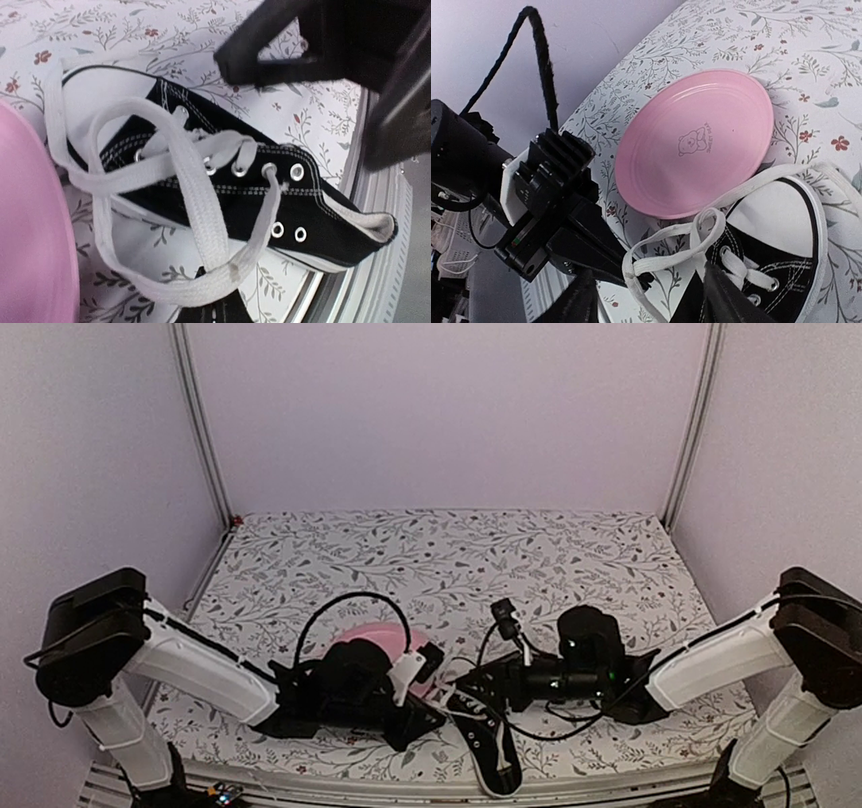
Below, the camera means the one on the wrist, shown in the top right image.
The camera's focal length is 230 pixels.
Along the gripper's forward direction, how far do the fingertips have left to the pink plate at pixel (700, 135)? 0.184 m
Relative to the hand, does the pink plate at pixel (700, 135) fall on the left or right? Right
